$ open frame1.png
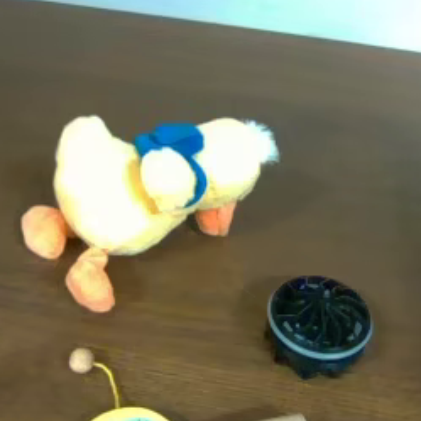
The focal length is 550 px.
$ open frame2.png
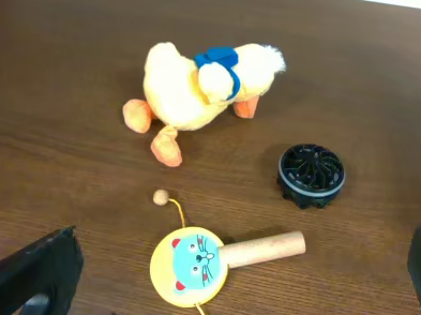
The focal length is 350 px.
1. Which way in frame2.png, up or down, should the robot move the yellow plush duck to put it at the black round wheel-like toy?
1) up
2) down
2
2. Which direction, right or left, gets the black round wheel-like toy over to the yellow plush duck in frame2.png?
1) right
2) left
2
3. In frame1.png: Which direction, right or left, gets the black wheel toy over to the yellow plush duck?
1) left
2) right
1
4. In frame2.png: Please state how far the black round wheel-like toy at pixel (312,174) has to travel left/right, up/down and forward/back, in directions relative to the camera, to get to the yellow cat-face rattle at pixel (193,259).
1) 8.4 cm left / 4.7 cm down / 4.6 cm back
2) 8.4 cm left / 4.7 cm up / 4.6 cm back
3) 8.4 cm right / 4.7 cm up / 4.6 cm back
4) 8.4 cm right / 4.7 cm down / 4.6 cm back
1
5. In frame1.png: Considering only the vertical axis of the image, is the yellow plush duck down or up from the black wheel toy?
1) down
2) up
2
